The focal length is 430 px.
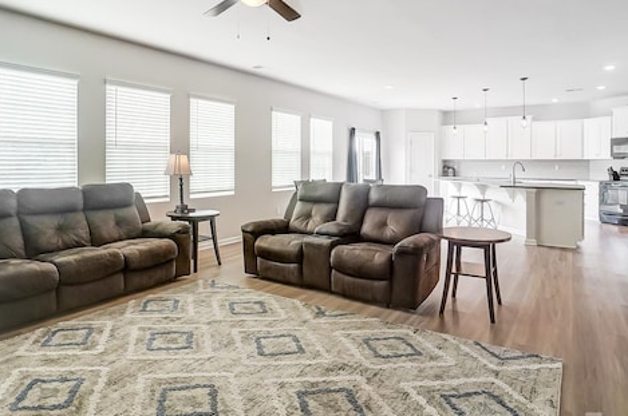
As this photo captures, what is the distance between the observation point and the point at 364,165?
1075cm

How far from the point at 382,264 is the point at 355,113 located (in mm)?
6922

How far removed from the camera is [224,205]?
6419mm

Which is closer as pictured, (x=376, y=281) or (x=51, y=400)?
(x=51, y=400)

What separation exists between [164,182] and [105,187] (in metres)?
1.10

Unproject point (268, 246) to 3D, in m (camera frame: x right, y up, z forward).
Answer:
(-0.49, -0.41, 4.49)

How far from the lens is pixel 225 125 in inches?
252

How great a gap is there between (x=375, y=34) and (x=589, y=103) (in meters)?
7.39

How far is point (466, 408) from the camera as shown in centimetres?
221

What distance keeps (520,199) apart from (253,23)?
5212 mm

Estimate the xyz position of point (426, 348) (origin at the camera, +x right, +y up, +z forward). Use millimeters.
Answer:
(758, -954, 2929)

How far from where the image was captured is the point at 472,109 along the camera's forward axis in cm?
1111

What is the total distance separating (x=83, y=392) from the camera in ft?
7.44

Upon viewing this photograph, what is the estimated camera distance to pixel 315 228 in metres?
4.78

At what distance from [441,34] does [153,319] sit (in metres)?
4.21

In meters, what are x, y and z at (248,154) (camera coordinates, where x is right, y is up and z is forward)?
(-1.07, 0.87, 6.84)

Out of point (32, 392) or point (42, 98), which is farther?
point (42, 98)

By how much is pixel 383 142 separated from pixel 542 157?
3733 millimetres

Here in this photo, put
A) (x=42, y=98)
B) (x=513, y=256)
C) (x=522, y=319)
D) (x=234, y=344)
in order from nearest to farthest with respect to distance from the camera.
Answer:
1. (x=234, y=344)
2. (x=522, y=319)
3. (x=42, y=98)
4. (x=513, y=256)

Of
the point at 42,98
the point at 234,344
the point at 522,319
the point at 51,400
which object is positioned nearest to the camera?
the point at 51,400

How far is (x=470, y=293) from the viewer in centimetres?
423

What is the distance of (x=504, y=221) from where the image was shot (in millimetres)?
7893

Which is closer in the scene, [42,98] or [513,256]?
[42,98]
